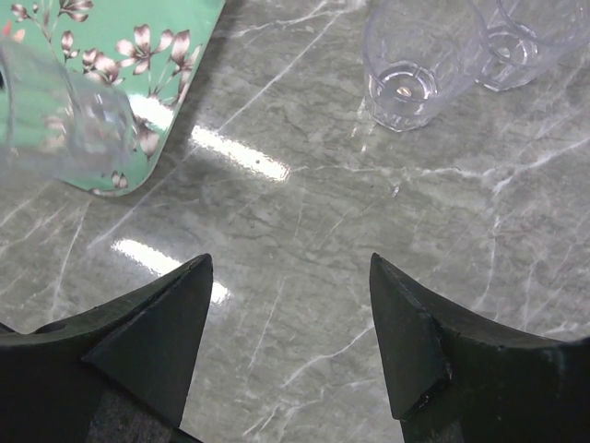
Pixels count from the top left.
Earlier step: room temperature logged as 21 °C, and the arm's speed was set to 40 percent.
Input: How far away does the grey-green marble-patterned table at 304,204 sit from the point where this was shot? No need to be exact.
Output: 13 inches
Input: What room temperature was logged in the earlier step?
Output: 21 °C
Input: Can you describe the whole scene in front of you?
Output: My two black gripper fingers are open over a shiny grey surface with a marble pattern. Clear cups are at the upper right, and a mint-green tray with a flower design is at the upper left, with another clear, blurry cup-like item over it. Bright light reflections show on the surface.
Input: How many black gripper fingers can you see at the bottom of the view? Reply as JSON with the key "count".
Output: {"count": 2}
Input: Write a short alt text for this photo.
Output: Clear cups and a floral tray on a marbled surface
